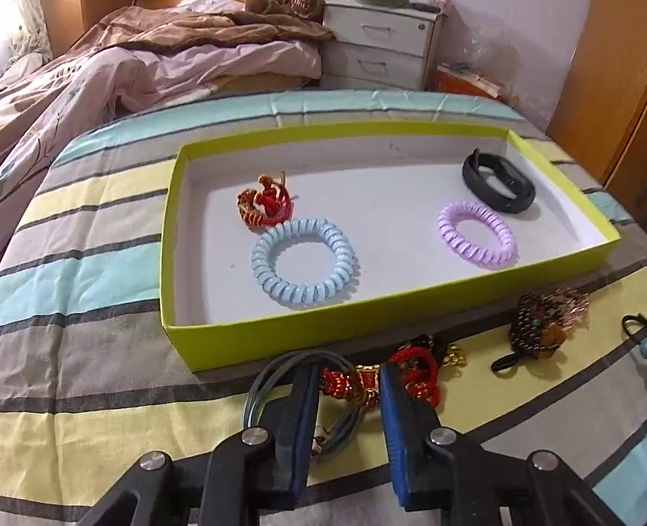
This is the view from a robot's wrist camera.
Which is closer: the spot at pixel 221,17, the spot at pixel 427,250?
The spot at pixel 427,250.
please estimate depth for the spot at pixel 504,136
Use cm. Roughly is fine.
Roughly 27cm.
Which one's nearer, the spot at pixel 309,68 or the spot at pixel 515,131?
The spot at pixel 515,131.
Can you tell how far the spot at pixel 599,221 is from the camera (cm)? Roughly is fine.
Roughly 19cm.
